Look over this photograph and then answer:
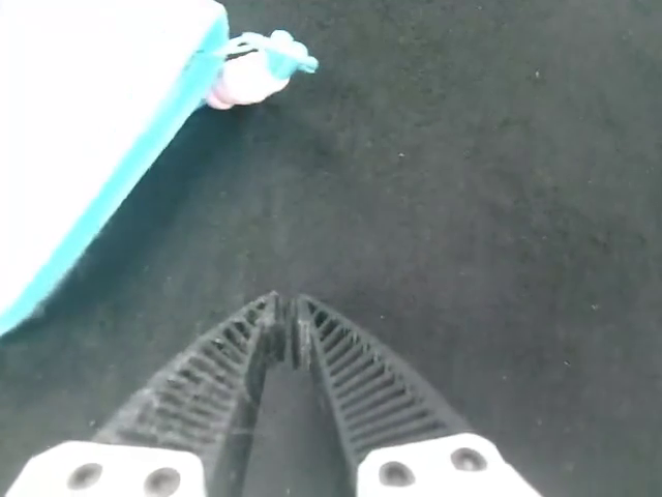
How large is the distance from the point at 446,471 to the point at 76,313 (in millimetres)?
135

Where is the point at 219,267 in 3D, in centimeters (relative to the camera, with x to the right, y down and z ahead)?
(-3.8, 0.9, 16.9)

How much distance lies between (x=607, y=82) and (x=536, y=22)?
0.040m

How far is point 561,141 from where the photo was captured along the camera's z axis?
19.3cm

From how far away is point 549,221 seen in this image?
0.184 meters

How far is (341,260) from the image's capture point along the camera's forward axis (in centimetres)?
17.3

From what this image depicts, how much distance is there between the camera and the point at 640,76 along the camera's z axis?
0.668 ft

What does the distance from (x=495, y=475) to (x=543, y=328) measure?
0.110 metres

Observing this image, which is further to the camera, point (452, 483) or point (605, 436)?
point (605, 436)

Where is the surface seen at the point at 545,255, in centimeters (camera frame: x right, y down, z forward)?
(8.4, 0.5, 18.0)

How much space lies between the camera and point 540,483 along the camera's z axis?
15.9 cm

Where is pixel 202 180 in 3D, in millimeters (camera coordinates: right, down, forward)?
(-46, -23, 176)

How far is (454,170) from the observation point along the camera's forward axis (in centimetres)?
18.6

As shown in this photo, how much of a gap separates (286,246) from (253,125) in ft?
0.165

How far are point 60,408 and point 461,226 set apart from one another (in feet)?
0.502

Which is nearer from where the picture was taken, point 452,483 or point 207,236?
point 452,483

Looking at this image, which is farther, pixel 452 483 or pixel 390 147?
pixel 390 147

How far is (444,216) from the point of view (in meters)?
0.181

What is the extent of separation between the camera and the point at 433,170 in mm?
185

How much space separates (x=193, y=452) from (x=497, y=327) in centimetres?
12.5

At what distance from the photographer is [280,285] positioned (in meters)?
0.169
